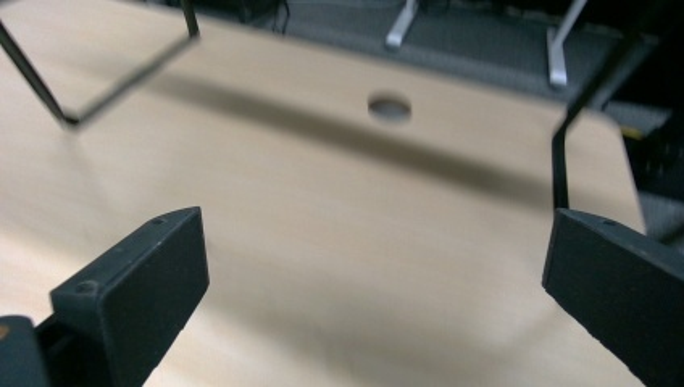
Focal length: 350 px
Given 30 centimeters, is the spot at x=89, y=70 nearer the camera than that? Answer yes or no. No.
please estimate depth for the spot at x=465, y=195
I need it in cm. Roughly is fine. 34
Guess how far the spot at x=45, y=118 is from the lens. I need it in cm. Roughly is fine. 38
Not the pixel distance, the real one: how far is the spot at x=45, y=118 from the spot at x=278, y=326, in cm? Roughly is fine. 36
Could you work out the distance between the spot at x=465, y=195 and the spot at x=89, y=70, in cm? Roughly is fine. 47
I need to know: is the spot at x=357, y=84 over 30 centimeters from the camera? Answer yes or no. Yes.
